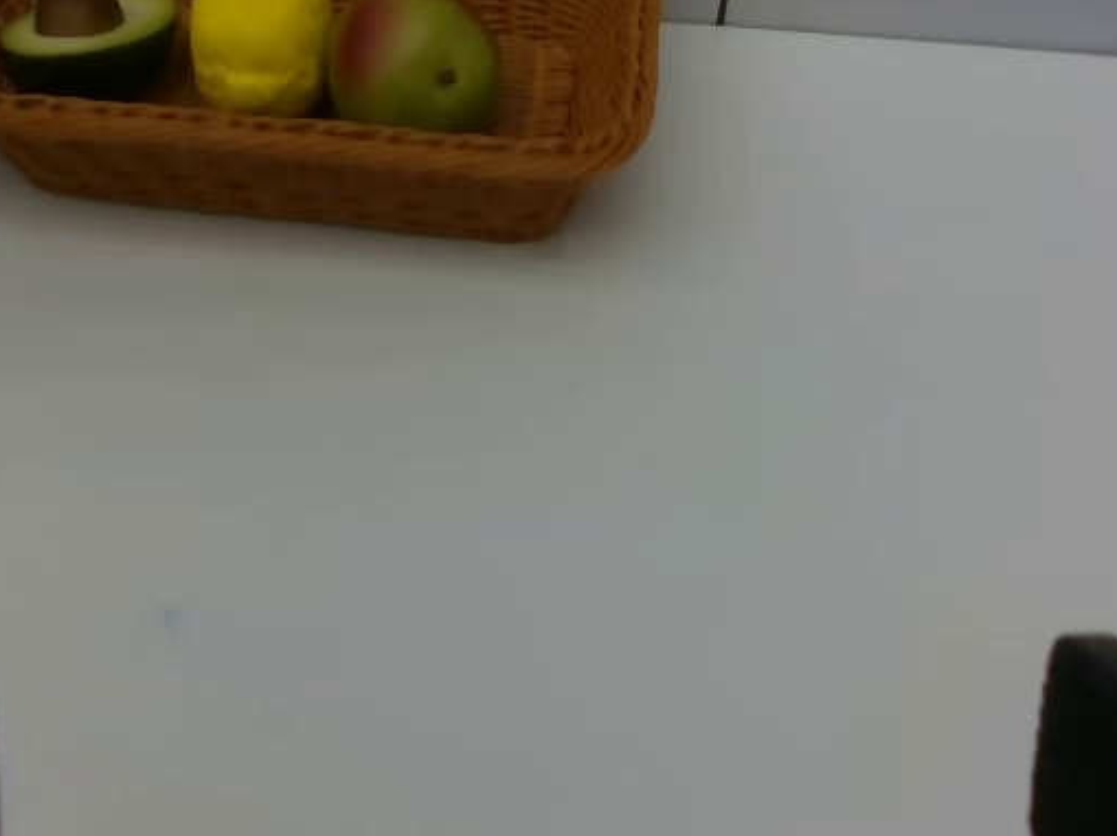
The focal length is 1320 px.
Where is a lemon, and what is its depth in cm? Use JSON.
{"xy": [264, 1], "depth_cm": 51.8}
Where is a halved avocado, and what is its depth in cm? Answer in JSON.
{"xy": [108, 66], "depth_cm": 54.2}
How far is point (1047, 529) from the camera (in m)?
0.435
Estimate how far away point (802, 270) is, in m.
0.524
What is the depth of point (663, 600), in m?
0.413
